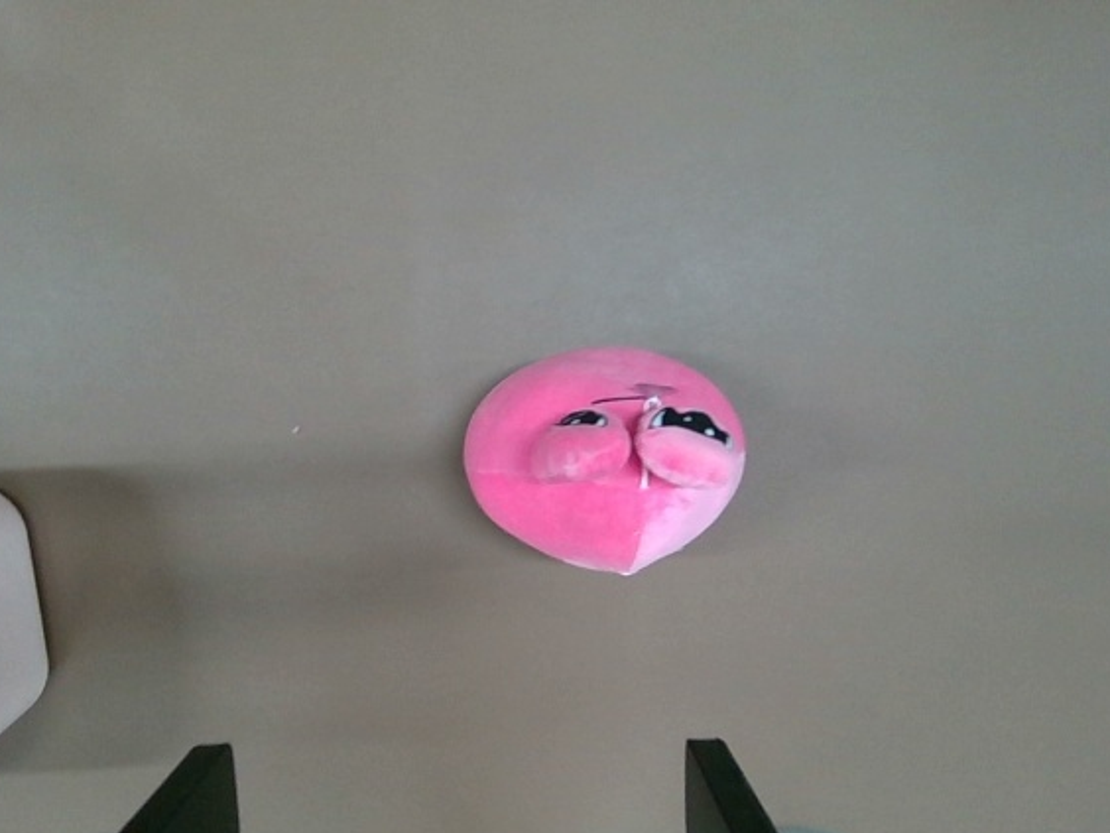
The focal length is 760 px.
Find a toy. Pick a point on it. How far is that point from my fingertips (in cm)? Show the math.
Where the fingertips would meet: at (462, 753), depth ≈ 16.4 cm
Toy: at (607, 457), depth ≈ 40.6 cm
Forward = object depth - fingertip depth = 40.6 - 16.4 = 24.2 cm
Right of the fingertips ≈ 6.1 cm
Down from the fingertips ≈ -6.9 cm
Straight-line distance = √(forward² + right² + down²) = √(24.2² + 6.1² + (-6.9)²) = 25.9 cm
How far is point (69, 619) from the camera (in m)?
0.623
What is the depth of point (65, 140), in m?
0.562
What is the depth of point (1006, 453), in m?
0.596
